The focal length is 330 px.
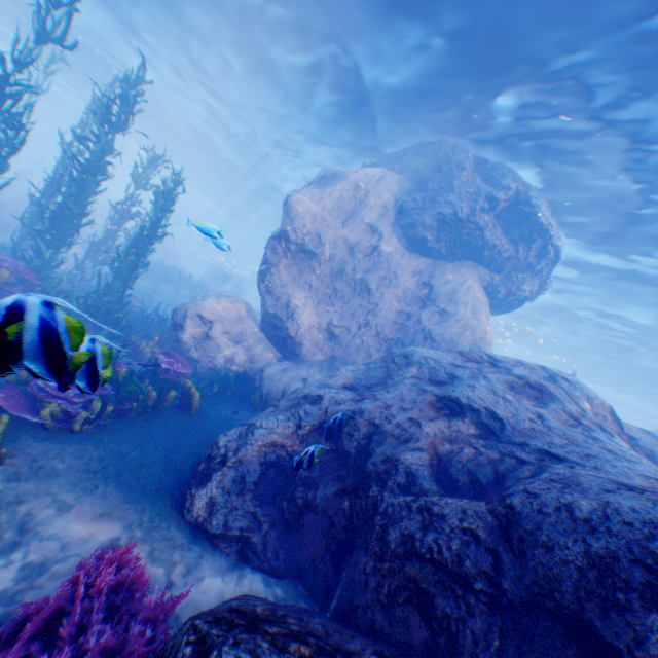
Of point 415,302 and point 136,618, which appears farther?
point 415,302

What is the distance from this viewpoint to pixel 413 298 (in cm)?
1202

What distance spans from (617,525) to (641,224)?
14.1m

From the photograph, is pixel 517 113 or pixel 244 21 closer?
pixel 517 113

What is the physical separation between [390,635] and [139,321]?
11184 mm

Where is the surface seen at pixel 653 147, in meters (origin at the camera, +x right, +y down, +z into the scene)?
(9.14, -5.11, 9.27)

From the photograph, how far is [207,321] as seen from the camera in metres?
9.91

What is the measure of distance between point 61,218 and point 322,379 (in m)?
8.39

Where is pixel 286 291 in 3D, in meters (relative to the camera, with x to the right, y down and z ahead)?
(-1.39, -1.22, 10.69)

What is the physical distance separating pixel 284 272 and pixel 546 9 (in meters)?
9.06

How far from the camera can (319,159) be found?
20.3 metres

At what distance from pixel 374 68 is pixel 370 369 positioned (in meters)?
10.8

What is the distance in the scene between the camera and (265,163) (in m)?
25.5

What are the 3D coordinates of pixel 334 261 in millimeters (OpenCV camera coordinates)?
(200, -2379, 11625)

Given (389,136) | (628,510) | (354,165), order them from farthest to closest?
(354,165)
(389,136)
(628,510)

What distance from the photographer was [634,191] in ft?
35.9

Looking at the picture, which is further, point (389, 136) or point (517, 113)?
point (389, 136)

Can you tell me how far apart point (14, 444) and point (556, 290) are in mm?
25086

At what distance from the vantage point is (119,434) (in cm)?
528

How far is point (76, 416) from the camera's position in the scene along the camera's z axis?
16.7ft

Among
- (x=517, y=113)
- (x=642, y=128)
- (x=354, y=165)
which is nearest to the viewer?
(x=642, y=128)

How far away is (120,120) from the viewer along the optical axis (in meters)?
8.96

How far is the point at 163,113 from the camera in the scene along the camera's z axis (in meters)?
26.3
